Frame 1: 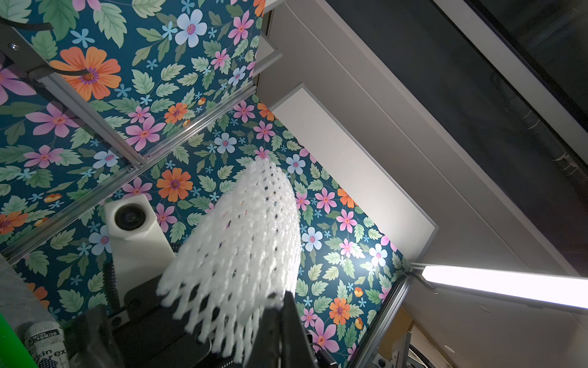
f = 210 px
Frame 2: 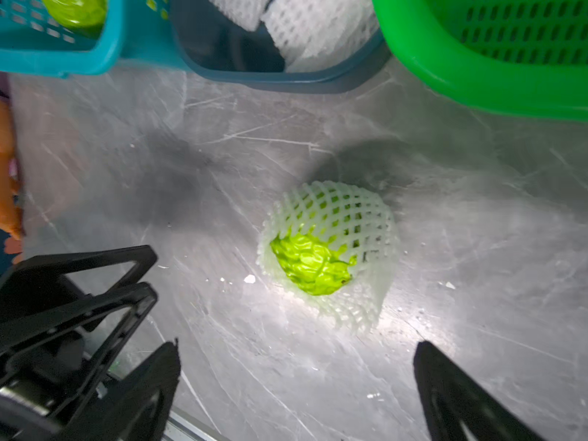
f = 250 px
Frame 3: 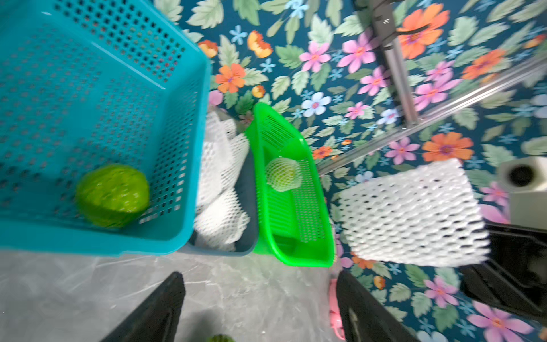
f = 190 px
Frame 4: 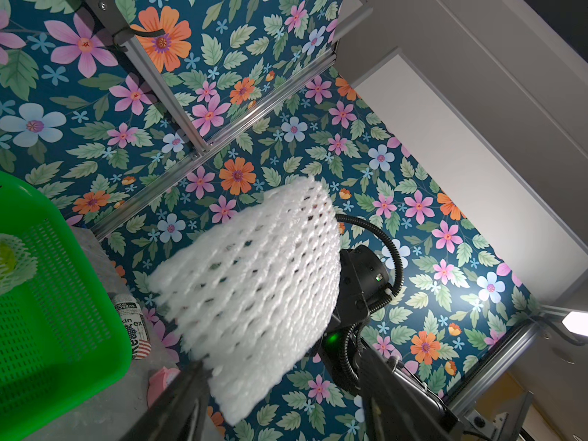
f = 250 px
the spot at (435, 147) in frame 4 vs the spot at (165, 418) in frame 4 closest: spot at (165, 418) in frame 4
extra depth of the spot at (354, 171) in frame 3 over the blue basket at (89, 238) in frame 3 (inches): 27
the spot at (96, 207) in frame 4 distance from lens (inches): 26
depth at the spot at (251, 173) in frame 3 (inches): 16
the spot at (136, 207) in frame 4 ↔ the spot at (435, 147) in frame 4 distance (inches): 40
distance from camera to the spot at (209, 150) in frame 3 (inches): 11
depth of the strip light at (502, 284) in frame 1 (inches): 23
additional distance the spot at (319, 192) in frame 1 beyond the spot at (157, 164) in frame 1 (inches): 6
